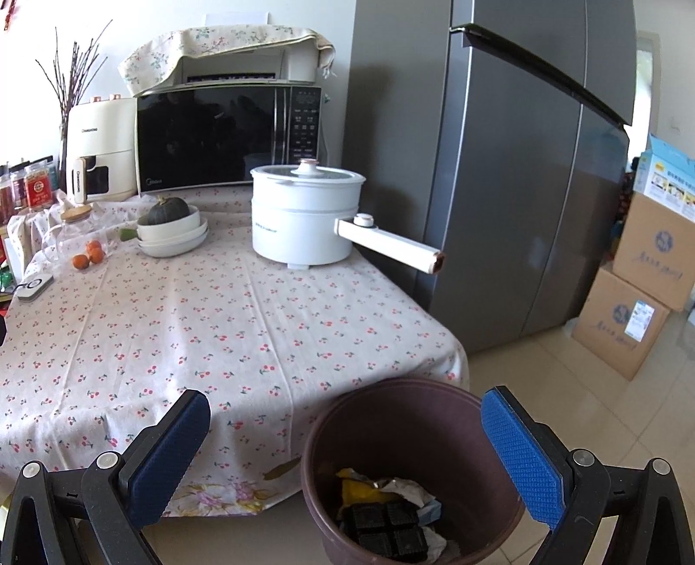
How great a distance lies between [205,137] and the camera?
630mm

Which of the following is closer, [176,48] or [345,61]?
[176,48]

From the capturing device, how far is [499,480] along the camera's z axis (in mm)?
322

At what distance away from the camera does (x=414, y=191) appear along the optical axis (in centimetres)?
68.5

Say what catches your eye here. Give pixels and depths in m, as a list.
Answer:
- black compartment tray (387, 528): 0.371 m
- brown trash bin (417, 417): 0.426 m

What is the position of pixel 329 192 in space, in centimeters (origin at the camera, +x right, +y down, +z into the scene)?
(-3.4, -18.1, 55.9)

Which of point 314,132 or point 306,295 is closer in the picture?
point 306,295

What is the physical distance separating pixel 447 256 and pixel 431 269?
172 mm

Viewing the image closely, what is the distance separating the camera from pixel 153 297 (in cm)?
48.1

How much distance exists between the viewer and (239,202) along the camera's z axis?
2.537ft

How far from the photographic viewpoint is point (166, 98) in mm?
535

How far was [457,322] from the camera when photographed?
75.6 cm

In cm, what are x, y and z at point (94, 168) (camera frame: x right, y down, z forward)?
(-66.2, -32.3, 58.7)

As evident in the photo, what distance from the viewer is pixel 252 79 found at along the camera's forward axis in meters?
0.607

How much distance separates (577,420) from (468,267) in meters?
0.565

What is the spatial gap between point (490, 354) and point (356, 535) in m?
0.709

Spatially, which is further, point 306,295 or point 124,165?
point 124,165

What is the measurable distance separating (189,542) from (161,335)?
14.63 inches
